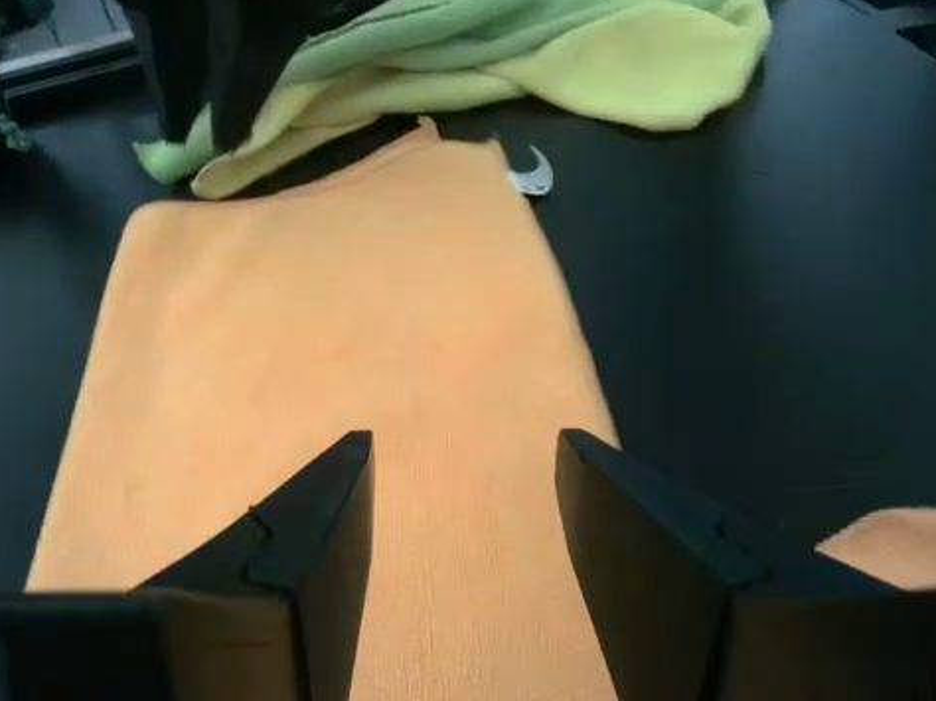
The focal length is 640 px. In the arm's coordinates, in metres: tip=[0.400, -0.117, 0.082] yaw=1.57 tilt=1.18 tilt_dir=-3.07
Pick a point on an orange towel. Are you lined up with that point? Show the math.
Orange towel: at (328, 309)
Going straight down, the gripper lands at: (507, 657)
Error right in the picture ≈ -0.059 m
Error up in the picture ≈ 0.145 m
Picture right, in the arm's axes = (cos(yaw), sin(yaw)) = (cos(1.57), sin(1.57)) = (0.001, 1.000)
Picture up, in the arm's axes = (-sin(yaw), cos(yaw)) = (-1.000, 0.001)
Move = error right * picture right + error up * picture up = -0.059 * (0.001, 1.000) + 0.145 * (-1.000, 0.001) = (-0.145, -0.059) m
Goal = tip + move = (0.400, -0.117) + (-0.145, -0.059) = (0.255, -0.176) m
Length of the move = sqrt((-0.145)^2 + (-0.059)^2) = 0.157 m
Lined up (within 0.02 m)? 0.157 >= 0.02, so no
